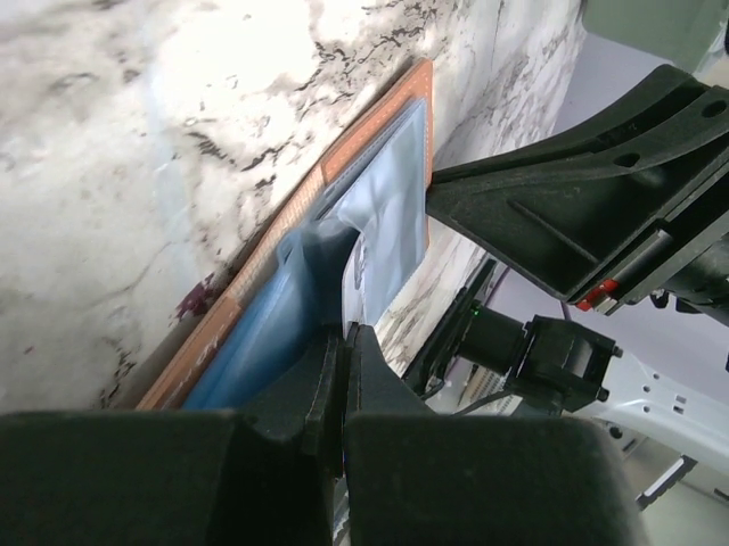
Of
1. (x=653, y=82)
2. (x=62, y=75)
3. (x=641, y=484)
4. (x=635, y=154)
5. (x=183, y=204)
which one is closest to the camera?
(x=62, y=75)

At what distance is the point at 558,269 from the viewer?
201 mm

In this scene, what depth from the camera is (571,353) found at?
426 millimetres

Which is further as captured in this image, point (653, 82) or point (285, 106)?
point (653, 82)

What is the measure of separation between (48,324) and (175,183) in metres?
0.031

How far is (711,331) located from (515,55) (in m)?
0.590

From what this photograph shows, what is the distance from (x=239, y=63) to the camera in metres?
0.084

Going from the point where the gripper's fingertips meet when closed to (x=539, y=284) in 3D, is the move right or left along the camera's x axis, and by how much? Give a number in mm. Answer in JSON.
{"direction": "right", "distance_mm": 86}

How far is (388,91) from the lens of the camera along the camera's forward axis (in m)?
0.140

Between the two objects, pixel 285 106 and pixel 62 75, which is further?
pixel 285 106

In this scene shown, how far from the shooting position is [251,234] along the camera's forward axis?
0.108m

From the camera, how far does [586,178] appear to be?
0.571 feet

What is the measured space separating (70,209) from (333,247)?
3.13 inches

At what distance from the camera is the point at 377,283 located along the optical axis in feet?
0.603

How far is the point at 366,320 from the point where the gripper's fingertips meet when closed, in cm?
3.1

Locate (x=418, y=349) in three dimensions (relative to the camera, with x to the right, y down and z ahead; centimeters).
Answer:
(4.1, 5.8, 36.6)

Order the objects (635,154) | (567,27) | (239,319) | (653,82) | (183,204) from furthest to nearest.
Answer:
(567,27) → (653,82) → (635,154) → (239,319) → (183,204)

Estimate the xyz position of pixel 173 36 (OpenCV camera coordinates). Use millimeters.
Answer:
(-31, -38, 70)

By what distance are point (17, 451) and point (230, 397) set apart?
8.4 centimetres

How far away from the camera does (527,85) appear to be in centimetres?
32.9

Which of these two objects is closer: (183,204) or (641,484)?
(183,204)

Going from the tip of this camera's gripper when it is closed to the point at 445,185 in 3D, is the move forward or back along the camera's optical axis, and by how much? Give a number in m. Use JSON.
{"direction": "forward", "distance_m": 0.042}

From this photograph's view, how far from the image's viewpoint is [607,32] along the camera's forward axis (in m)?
0.398

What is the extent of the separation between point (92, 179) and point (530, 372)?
16.73 inches

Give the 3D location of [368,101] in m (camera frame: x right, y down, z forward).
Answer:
(0.000, -0.053, 0.132)

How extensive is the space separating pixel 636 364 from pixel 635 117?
1.014 feet

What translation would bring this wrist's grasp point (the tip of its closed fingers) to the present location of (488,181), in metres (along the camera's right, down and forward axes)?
(0.056, -0.059, 0.036)
